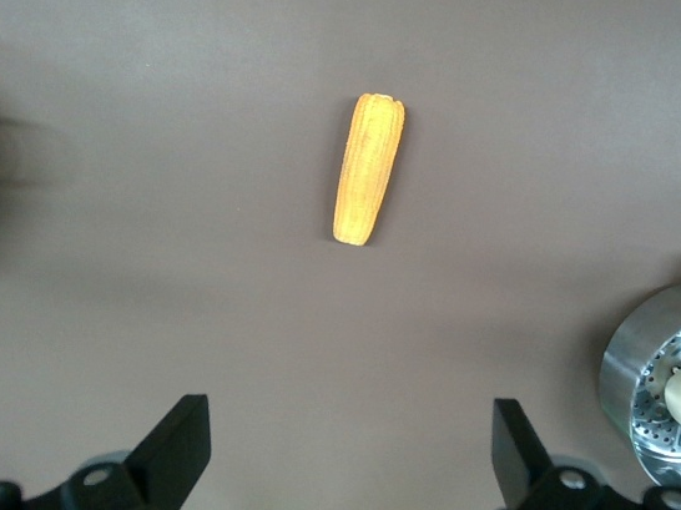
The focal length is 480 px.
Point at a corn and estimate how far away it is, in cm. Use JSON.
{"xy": [377, 122], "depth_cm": 47.0}
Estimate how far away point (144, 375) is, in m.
0.571
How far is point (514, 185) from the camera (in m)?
0.526
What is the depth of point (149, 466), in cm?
11.2
